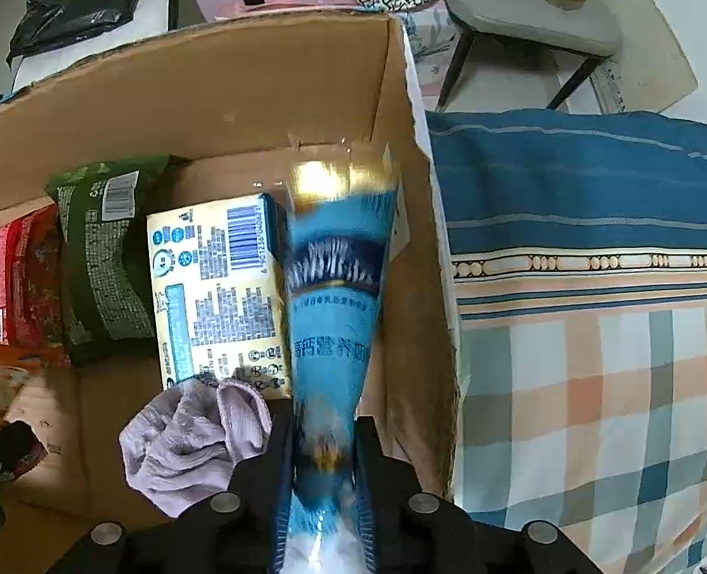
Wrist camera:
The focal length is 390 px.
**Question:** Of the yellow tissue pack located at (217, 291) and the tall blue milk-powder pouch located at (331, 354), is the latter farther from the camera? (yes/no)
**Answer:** No.

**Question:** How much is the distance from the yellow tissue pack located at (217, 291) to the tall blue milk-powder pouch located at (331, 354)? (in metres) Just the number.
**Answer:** 0.083

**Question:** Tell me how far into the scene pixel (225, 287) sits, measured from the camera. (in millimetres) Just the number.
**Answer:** 166

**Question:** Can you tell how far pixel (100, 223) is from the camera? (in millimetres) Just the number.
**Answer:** 173

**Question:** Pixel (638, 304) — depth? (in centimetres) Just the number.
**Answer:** 21.9

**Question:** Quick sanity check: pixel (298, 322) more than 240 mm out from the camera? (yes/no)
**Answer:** No.

